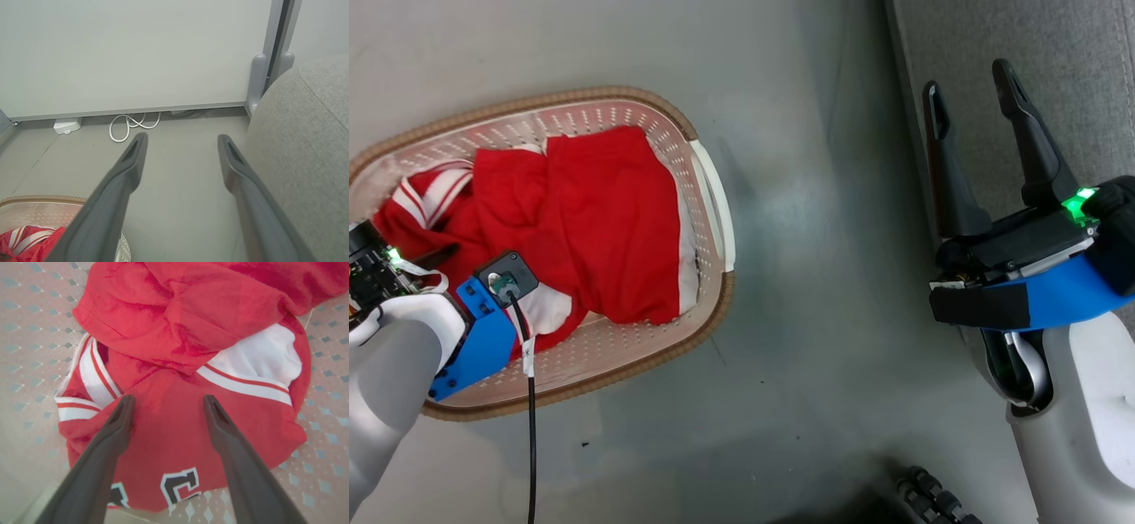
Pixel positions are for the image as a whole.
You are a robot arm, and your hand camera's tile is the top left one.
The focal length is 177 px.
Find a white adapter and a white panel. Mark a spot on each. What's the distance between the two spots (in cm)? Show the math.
White adapter: at (67, 126), depth ≈ 68.6 cm
White panel: at (116, 54), depth ≈ 50.9 cm
Gap in the image plane ≈ 33.1 cm
Depth gap = 68.6 - 50.9 = 17.7 cm
Distance = √(gap in the image plane² + depth gap²) = √(33.1² + 17.7²) = 37.5 cm
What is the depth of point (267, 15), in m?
0.44
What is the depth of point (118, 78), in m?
0.56
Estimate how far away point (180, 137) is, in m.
0.63
